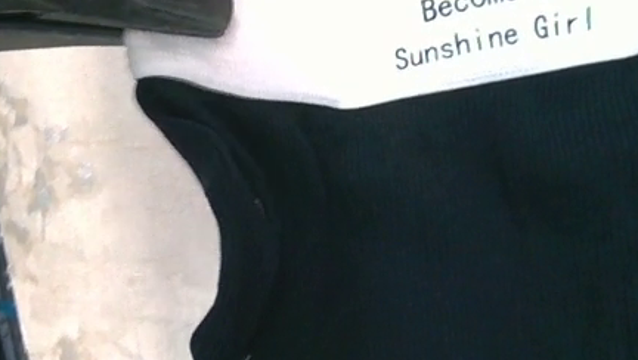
Nearer to camera: the surface at (426, 109), or the surface at (161, 211)?
That's the surface at (426, 109).

Which has the larger depth value, the surface at (110, 151) or the underwear seen at (525, 248)?
That's the surface at (110, 151).

How much further from the lens than the surface at (613, 341) is the surface at (98, 98)?
Just about 2.4 inches.

How far does the surface at (523, 142) lie from the point of view of this shot?
7.8 inches, roughly.

depth of the surface at (148, 30)
It's 5.9 inches away.

